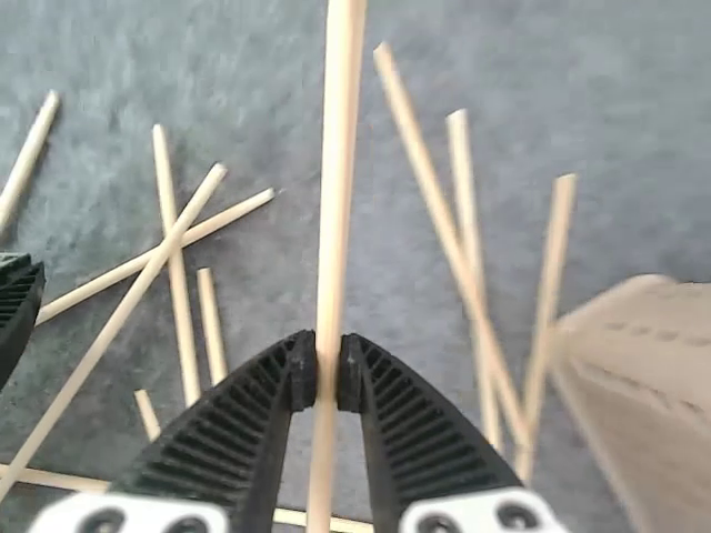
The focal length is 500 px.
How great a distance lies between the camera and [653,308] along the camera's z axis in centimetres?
21.3

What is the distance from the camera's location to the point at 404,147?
239 millimetres

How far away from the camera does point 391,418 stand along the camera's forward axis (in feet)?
0.33

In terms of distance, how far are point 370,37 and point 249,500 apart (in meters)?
0.21

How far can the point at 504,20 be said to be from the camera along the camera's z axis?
24.0cm

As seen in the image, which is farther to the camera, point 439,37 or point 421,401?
point 439,37

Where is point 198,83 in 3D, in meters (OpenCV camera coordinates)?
(-0.072, -0.083, 0.236)

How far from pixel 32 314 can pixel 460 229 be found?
7.27 inches

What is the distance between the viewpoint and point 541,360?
0.24m

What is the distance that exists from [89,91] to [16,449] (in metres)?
0.17

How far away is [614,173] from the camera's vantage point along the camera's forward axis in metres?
0.24

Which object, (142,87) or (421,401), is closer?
(421,401)

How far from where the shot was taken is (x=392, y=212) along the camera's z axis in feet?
0.78

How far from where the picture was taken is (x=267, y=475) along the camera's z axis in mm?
93

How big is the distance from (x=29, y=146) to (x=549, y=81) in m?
0.24

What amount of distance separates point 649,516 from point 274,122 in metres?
0.24

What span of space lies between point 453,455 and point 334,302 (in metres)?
0.05

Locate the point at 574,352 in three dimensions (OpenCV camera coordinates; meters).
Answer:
(0.100, 0.041, 0.227)

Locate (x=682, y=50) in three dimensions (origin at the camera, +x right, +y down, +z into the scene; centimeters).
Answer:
(16.0, -10.3, 24.4)

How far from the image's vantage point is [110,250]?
0.770 feet

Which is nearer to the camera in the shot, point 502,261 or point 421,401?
point 421,401
